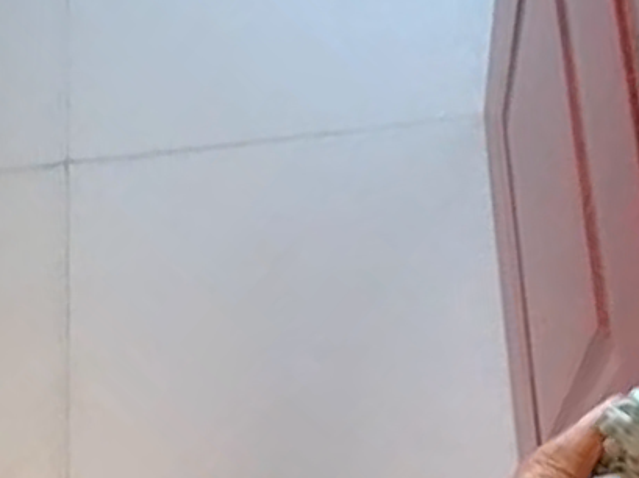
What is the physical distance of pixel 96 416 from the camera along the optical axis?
62.46 inches

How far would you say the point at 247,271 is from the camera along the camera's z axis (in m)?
1.648

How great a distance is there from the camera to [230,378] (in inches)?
64.26

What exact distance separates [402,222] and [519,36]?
1.563 feet

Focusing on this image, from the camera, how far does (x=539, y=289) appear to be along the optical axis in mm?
1306

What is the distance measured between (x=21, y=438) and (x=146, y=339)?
0.246 meters

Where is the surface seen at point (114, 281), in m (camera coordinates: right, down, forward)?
(-0.321, 0.069, 1.623)

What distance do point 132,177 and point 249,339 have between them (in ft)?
1.031

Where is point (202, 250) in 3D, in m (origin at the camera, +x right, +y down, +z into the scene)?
(-0.187, 0.020, 1.646)

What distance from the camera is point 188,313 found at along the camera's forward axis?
5.387 ft

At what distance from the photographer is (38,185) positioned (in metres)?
1.630

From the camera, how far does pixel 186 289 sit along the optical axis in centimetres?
164.4

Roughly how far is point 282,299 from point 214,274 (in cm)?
11.5

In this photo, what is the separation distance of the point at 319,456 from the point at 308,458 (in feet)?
0.058

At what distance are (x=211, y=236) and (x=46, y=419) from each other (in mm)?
383

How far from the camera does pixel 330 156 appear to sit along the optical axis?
1638 mm

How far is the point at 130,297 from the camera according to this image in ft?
5.339

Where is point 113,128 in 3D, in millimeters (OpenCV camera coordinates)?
(-359, -190, 1835)
